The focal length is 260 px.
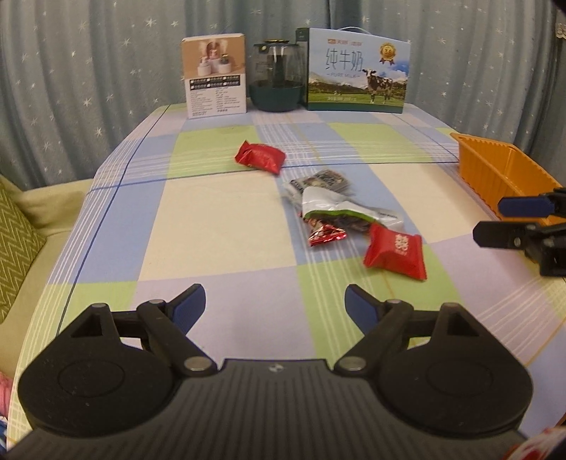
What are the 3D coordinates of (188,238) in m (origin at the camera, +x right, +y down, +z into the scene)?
(-0.089, 0.015, 0.258)

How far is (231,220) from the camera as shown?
0.919 feet

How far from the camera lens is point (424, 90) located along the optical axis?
30.21 inches

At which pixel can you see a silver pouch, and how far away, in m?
(339, 209), 0.248 m

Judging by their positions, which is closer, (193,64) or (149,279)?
(149,279)

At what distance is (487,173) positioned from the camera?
0.286m

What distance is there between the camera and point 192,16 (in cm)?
55.1

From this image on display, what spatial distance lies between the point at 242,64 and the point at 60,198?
0.721m

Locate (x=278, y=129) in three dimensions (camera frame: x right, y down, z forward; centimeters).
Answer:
(0.5, -17.7, 47.3)

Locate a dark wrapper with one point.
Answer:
[323,182]

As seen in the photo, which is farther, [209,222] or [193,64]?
[193,64]

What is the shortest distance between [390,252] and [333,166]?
0.193 meters

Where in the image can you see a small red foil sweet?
(324, 235)

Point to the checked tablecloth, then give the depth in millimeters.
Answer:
[219, 212], 290 millimeters

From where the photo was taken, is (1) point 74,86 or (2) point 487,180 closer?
(2) point 487,180

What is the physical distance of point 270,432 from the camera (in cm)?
3.9

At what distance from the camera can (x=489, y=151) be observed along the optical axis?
1.178 ft

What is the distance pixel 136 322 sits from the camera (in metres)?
0.084

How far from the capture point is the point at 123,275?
218 mm

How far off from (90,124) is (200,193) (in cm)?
69.8

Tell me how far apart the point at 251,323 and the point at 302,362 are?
0.452ft
